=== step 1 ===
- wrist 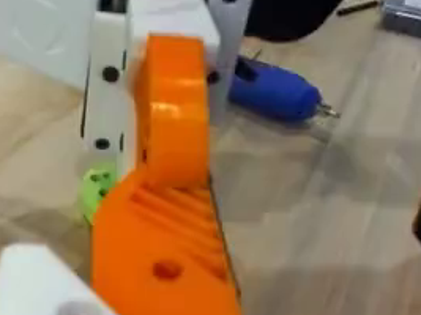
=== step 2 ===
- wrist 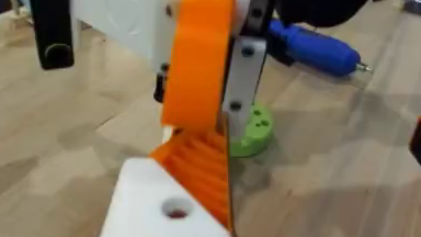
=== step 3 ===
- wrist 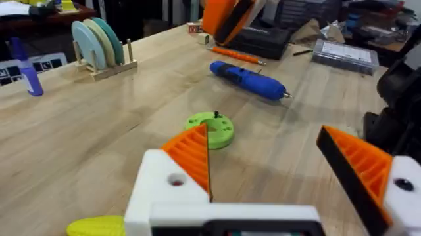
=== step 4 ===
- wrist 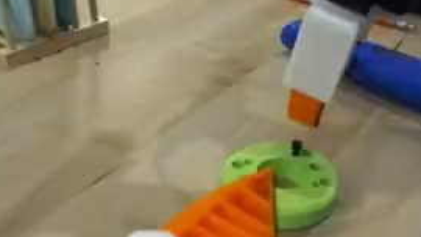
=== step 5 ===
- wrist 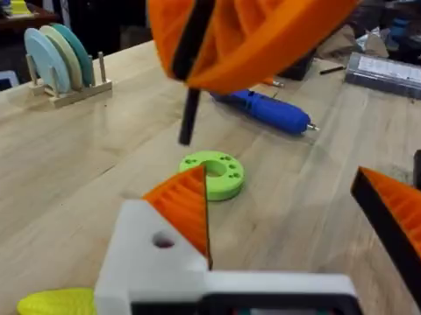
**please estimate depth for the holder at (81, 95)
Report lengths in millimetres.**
about 591 mm

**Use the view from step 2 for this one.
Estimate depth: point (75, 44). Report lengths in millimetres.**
about 323 mm

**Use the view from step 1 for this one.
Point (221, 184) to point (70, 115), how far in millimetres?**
about 163 mm

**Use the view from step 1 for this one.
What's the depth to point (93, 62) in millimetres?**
about 263 mm

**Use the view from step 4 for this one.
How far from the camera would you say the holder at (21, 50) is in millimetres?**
about 599 mm

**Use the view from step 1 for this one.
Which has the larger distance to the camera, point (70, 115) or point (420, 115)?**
point (420, 115)

